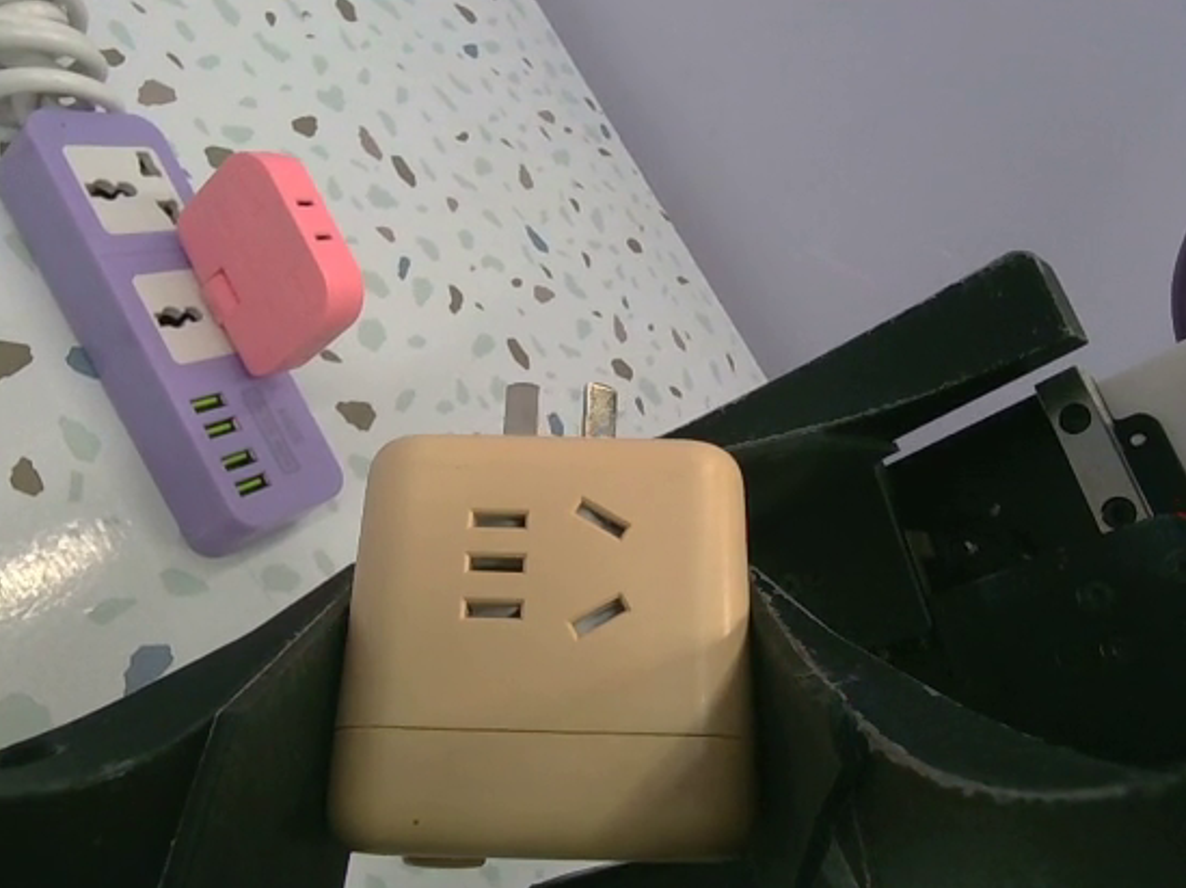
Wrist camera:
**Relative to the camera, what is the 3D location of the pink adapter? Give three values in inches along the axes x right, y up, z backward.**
(-4.1, 2.2, -10.7)

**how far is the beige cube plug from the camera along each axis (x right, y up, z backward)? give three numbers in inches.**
(-0.3, -1.3, -4.3)

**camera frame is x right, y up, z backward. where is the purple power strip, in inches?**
(-6.7, 3.4, -11.1)

